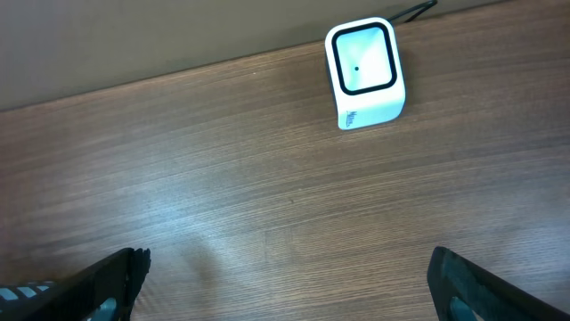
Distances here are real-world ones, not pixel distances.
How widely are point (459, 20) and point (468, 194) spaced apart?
0.911 ft

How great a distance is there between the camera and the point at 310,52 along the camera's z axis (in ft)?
1.556

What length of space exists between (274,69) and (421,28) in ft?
0.800

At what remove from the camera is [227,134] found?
1.493ft

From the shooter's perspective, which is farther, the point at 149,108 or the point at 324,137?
the point at 149,108

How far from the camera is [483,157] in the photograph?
39.4 centimetres

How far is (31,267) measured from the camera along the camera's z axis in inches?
17.37

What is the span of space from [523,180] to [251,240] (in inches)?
14.71

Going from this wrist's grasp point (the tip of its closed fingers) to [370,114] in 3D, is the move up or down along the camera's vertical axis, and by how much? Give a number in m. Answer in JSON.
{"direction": "up", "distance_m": 0.097}

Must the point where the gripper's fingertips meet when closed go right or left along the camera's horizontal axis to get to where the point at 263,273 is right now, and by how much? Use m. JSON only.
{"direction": "left", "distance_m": 0.030}

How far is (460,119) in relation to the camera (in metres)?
0.412

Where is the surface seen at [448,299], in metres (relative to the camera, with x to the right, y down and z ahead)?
(0.048, 0.040, 0.084)

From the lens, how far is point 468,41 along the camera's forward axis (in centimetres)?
44.2

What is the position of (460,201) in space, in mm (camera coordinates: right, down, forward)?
(234, 55, 383)

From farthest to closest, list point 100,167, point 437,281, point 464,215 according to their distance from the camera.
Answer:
point 100,167 > point 464,215 > point 437,281

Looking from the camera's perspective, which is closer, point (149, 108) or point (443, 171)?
point (443, 171)

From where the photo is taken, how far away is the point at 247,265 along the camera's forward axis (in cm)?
39.8

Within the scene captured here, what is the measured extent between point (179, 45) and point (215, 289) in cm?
37.1

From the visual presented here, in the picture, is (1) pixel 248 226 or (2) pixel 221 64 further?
(2) pixel 221 64

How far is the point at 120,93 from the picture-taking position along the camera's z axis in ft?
1.654

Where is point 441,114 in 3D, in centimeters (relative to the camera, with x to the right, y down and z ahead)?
(22.6, -6.7, 41.8)

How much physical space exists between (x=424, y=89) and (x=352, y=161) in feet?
0.513

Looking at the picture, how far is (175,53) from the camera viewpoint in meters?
0.473

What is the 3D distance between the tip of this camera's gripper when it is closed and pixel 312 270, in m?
0.313

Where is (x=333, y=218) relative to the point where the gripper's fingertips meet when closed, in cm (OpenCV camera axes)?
(6.7, 4.5, 30.4)

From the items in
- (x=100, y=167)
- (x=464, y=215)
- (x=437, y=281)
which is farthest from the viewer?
(x=100, y=167)

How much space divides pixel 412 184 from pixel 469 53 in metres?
0.227
